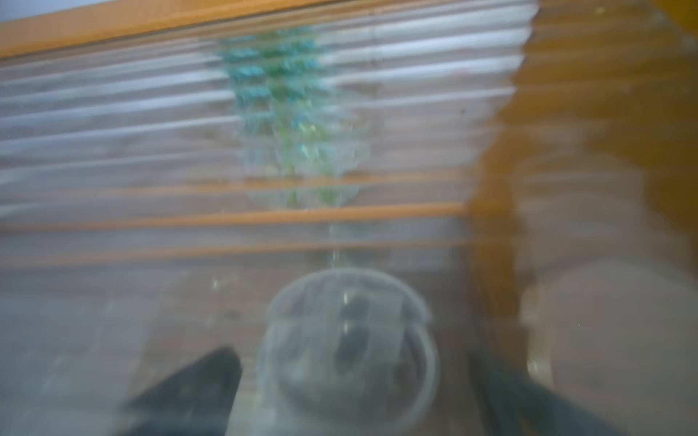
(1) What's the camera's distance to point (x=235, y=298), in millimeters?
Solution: 187
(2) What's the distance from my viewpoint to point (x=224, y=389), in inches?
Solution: 3
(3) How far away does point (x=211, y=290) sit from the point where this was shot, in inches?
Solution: 8
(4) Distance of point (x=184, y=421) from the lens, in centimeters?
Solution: 7
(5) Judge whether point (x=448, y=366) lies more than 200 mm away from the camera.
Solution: no
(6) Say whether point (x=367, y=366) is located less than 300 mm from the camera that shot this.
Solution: yes
